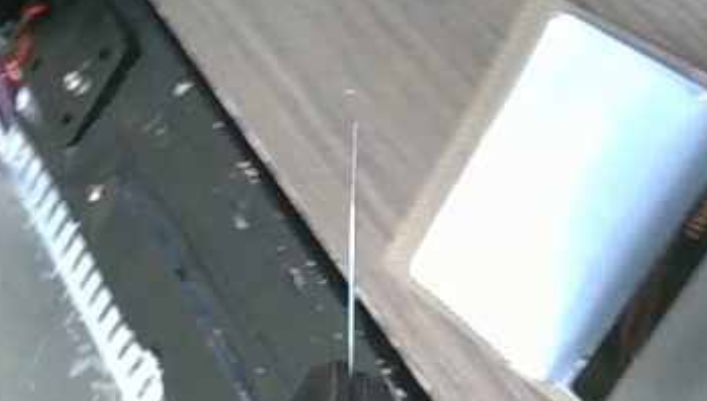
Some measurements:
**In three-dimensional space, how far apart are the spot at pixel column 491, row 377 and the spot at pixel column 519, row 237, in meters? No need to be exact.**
0.05 meters

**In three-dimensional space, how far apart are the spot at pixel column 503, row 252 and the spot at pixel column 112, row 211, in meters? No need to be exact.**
0.21 meters

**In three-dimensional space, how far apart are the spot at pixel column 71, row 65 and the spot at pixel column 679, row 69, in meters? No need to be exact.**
0.29 meters

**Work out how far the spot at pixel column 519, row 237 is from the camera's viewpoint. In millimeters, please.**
270 millimeters

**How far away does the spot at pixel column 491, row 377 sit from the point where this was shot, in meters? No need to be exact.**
0.28 meters

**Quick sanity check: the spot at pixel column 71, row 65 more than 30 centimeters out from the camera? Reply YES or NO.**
YES

